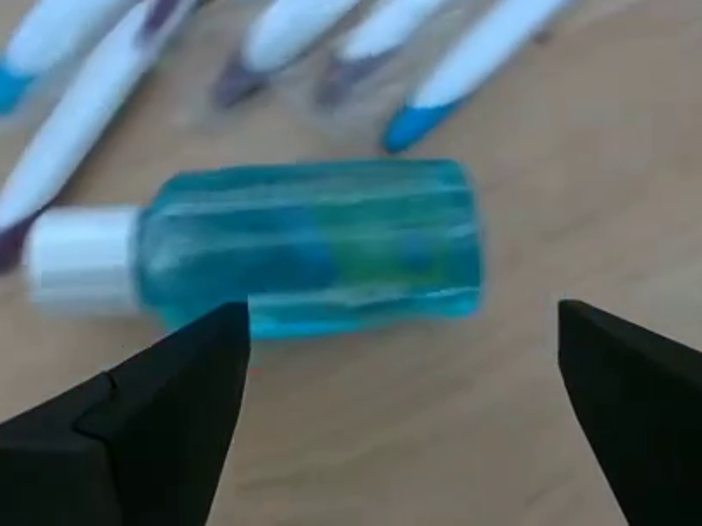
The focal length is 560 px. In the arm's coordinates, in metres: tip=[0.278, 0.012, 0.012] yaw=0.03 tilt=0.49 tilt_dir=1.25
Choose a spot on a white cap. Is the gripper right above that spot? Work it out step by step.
White cap: at (83, 260)
Where the gripper would land: (392, 317)
Error right in the picture: about -0.062 m
Error up in the picture: about 0.011 m
Picture right, in the arm's axes = (cos(yaw), sin(yaw)) = (cos(0.03), sin(0.03)) = (1.000, 0.030)
Picture up, in the arm's axes = (-sin(yaw), cos(yaw)) = (-0.030, 1.000)
Move = error right * picture right + error up * picture up = -0.062 * (1.000, 0.030) + 0.011 * (-0.030, 1.000) = (-0.062, 0.009) m
Goal = tip + move = (0.278, 0.012) + (-0.062, 0.009) = (0.216, 0.021) m
Distance to move = sqrt((-0.062)^2 + 0.009^2) = 0.063 m
Lined up (within 0.02 m)? 0.063 >= 0.02, so no
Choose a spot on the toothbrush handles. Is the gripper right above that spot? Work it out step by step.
Toothbrush handles: at (105, 45)
Where the gripper would land: (392, 317)
Error right in the picture: about -0.062 m
Error up in the picture: about 0.061 m
Picture right, in the arm's axes = (cos(yaw), sin(yaw)) = (cos(0.03), sin(0.03)) = (1.000, 0.030)
Picture up, in the arm's axes = (-sin(yaw), cos(yaw)) = (-0.030, 1.000)
Move = error right * picture right + error up * picture up = -0.062 * (1.000, 0.030) + 0.061 * (-0.030, 1.000) = (-0.064, 0.059) m
Goal = tip + move = (0.278, 0.012) + (-0.064, 0.059) = (0.214, 0.071) m
Distance to move = sqrt((-0.064)^2 + 0.059^2) = 0.087 m
Lined up (within 0.02 m)? 0.087 >= 0.02, so no
